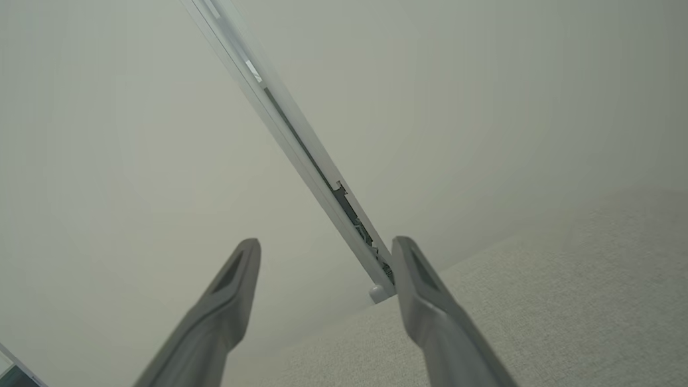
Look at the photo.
<question>Need depth of the surface at (x=470, y=366) from the camera. Measure in centimeters. Reply in plain English.</question>
<answer>Its depth is about 6.4 cm.</answer>
<question>Need depth of the surface at (x=359, y=360) from the camera. Measure in centimeters. Reply in plain English.</question>
<answer>Its depth is about 37.5 cm.</answer>
<question>Need depth of the surface at (x=293, y=133) from the camera. Measure in centimeters. Reply in plain English.</question>
<answer>Its depth is about 69.0 cm.</answer>
